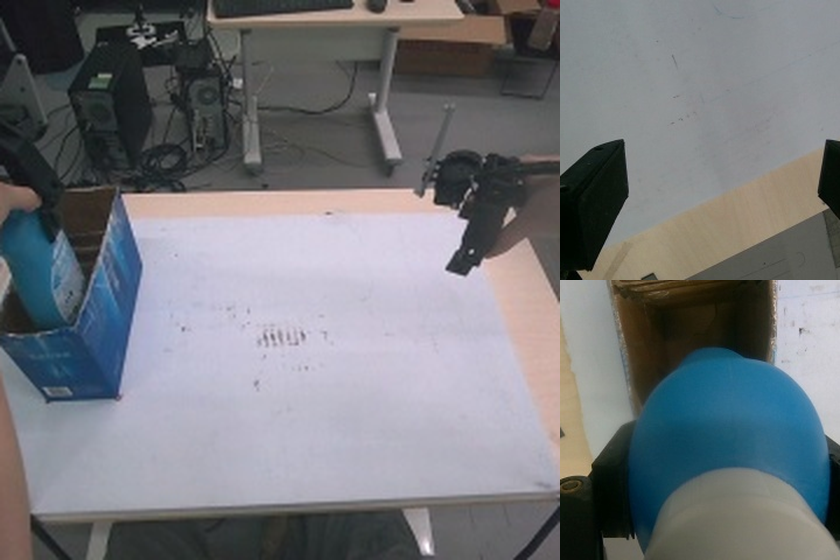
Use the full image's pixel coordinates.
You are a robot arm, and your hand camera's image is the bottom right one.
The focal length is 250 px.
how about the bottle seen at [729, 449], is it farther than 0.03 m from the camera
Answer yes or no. Yes.
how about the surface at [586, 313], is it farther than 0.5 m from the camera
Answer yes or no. No.
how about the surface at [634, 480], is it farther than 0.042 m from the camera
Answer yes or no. Yes.
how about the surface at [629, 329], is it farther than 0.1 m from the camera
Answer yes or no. Yes.
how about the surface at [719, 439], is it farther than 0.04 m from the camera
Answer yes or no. Yes.
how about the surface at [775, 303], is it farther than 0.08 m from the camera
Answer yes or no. Yes.
